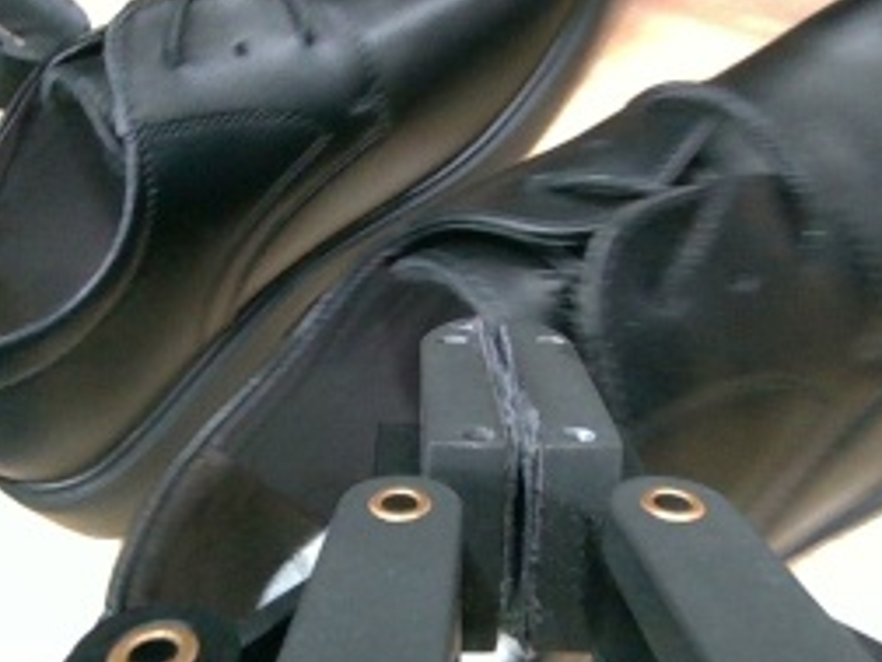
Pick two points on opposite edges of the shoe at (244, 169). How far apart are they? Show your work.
Physical size ≈ 8.2 cm
Edge pixels: (116, 23), (319, 254)
Size in pixels = √((319 - 116)² + (254 - 23)²) = 308 px
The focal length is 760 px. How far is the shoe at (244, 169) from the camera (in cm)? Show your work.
Depth = focal length · physical size / size in pixels = 760 · 8.2 / 308 = 20.2 cm
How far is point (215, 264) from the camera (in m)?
0.20
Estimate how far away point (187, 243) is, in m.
0.19
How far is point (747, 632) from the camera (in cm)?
5.5
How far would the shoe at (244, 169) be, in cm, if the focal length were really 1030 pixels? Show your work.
Depth = focal length · physical size / size in pixels = 1030 · 8.2 / 308 = 27.4 cm
